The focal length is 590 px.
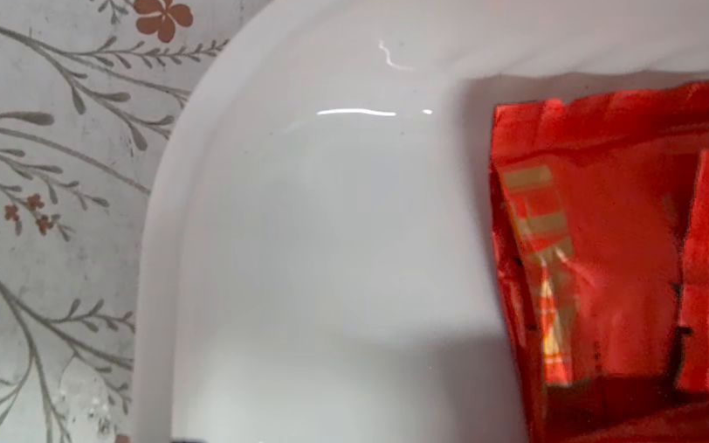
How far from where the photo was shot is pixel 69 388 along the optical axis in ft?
0.455

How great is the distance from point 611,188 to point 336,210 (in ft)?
0.199

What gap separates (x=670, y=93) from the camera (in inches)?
6.34

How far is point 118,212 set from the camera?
14.0 centimetres

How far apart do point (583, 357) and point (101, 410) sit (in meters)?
0.111

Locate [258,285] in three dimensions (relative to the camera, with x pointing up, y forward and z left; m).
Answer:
(-0.014, 0.143, 0.024)

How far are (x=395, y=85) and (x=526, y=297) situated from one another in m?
0.055

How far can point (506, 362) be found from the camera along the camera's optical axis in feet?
0.521

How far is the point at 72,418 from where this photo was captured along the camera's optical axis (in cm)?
13.9

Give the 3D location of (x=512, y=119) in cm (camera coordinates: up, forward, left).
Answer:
(2.4, 15.5, -3.5)

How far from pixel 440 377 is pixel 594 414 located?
3.1 cm

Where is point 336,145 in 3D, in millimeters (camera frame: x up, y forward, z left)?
(18, 148, 5)

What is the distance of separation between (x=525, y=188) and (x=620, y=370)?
0.132 ft

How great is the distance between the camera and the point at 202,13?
14.4cm

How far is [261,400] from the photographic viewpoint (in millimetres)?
143

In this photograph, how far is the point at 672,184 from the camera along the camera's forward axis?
0.517 feet

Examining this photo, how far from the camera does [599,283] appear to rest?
0.499 feet
